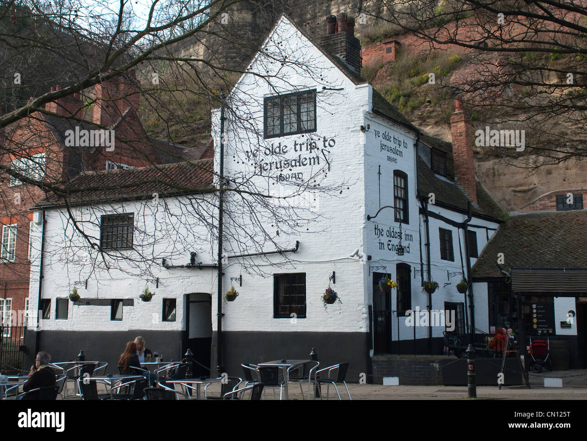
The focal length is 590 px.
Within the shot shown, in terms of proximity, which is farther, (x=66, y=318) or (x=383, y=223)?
(x=66, y=318)

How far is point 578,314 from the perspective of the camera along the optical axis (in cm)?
2183

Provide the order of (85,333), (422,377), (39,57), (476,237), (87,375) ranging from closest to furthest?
(39,57)
(87,375)
(422,377)
(85,333)
(476,237)

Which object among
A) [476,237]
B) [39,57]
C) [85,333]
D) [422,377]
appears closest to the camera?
[39,57]

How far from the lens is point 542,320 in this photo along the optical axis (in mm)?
22426

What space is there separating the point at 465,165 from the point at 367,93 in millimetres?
9332

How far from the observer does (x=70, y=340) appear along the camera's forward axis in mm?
21353

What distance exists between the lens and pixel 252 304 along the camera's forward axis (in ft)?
60.8

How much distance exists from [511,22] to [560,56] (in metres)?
19.0

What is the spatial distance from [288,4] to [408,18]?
277 cm

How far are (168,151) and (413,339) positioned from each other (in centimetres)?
1172

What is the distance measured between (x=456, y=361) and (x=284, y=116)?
9.07 m

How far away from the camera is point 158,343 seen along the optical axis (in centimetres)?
1968

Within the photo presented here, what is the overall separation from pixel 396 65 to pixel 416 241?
20822 millimetres

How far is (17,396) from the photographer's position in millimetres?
10732

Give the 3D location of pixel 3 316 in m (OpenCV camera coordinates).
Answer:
(-12.71, 4.19, 26.03)

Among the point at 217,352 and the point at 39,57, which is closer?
the point at 39,57

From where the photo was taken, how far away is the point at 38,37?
10.1 m

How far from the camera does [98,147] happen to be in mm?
12395

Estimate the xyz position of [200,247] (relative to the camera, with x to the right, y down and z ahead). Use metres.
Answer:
(-3.04, 0.87, 19.38)

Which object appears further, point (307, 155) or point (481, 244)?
point (481, 244)

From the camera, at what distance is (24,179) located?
9.94m
